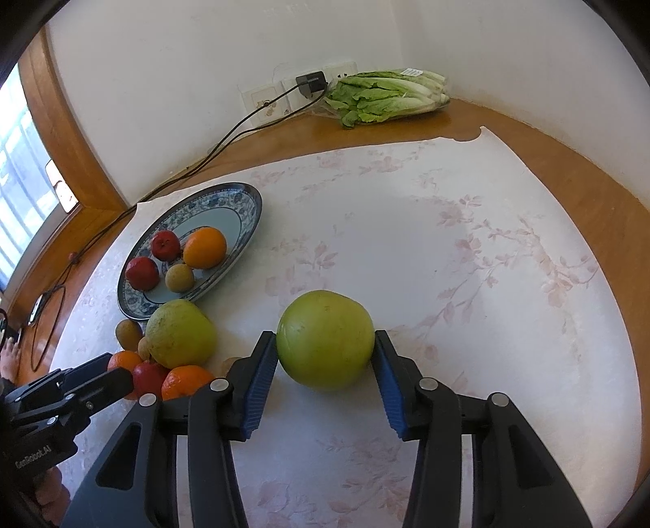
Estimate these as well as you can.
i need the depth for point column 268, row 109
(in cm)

The depth is 43.2 cm.

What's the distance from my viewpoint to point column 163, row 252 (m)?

The depth is 0.198 m.

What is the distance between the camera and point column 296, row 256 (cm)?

Roughly 18.4 cm.

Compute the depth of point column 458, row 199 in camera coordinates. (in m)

About 0.178 m.

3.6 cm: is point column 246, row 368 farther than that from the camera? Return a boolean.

True

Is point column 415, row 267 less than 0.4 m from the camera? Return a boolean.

True

